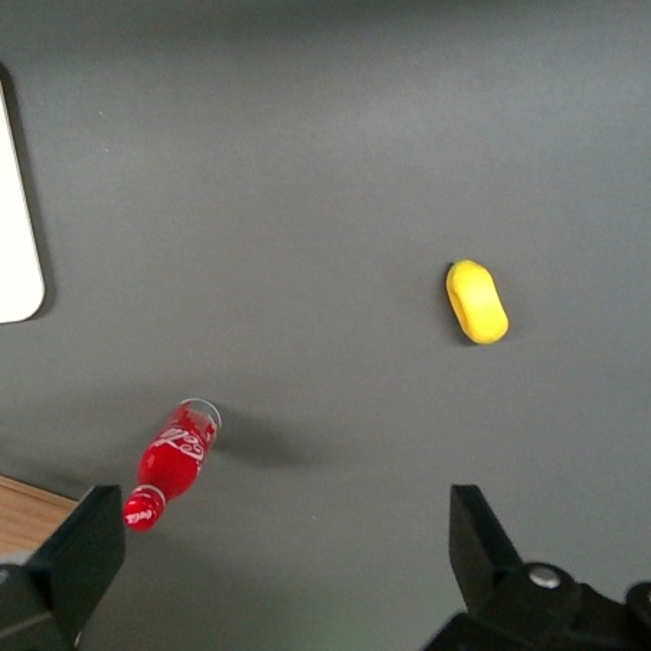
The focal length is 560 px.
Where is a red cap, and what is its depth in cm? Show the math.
Pixel: (146, 503)
Endpoints: (133, 529), (153, 488)
Size in pixels = √((153 - 133)² + (529 - 488)²) = 46 px
Actual size ≈ 3.4 cm
Depth = focal length · actual size / size in pixels = 560 · 3.4 / 46 = 41.4 cm
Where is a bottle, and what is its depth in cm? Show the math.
Pixel: (172, 460)
Endpoints: (144, 452), (195, 478)
Size in pixels = √((195 - 144)² + (478 - 452)²) = 57 px
Actual size ≈ 5.1 cm
Depth = focal length · actual size / size in pixels = 560 · 5.1 / 57 = 50.1 cm
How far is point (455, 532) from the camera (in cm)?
13.1
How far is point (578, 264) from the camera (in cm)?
56.8
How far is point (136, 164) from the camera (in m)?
0.548
